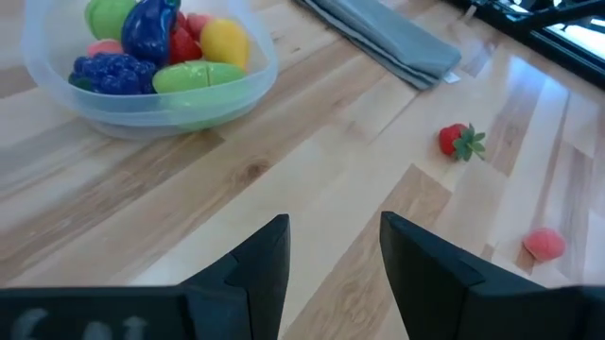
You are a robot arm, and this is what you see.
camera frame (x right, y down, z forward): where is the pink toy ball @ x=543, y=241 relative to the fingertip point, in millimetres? (193, 39, 150)
